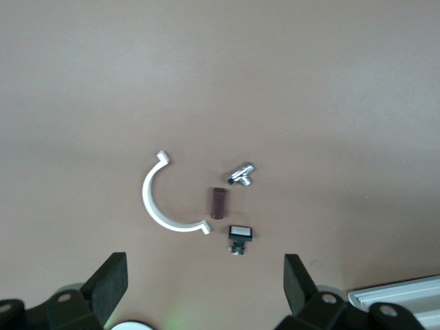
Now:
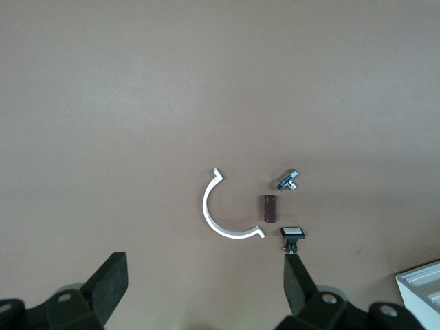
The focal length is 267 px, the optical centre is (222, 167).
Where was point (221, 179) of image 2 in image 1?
[166, 163]
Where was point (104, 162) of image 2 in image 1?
[39, 128]
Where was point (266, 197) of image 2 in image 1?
[215, 190]
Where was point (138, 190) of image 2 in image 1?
[76, 164]
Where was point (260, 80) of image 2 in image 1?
[221, 54]
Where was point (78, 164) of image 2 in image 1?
[10, 127]
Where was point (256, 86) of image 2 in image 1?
[217, 60]
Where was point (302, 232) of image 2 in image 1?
[250, 234]
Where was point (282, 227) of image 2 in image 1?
[231, 225]
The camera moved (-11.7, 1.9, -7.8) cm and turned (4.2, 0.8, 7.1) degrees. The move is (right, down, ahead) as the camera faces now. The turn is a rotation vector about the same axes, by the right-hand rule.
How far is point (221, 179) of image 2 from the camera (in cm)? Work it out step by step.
Same point in image 1: (166, 163)
Lens distortion: small
Corrected for the turn = (166, 163) rotated by (-4.2, -0.8, -7.1) degrees = (163, 190)
Disparity in x = 163 - 221 = -58 px
Pixels from centre = 163 - 222 = -59 px
Depth = (focal length * move right - pixels from centre * move ahead) / disparity = (267 * (-11.7) - (-59) * (-7.8)) / (-58) = (-3123.9 - 460.2) / (-58) = -3584.1 / (-58) = 61.8 cm
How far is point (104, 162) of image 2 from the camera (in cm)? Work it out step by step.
Same point in image 1: (39, 128)
Lens distortion: small
Corrected for the turn = (39, 128) rotated by (-4.2, -0.8, -7.1) degrees = (32, 171)
Disparity in x = 32 - 104 = -72 px
Pixels from centre = 32 - 222 = -190 px
Depth = (focal length * move right - pixels from centre * move ahead) / disparity = (267 * (-11.7) - (-190) * (-7.8)) / (-72) = (-3123.9 - 1482) / (-72) = -4605.9 / (-72) = 64.0 cm
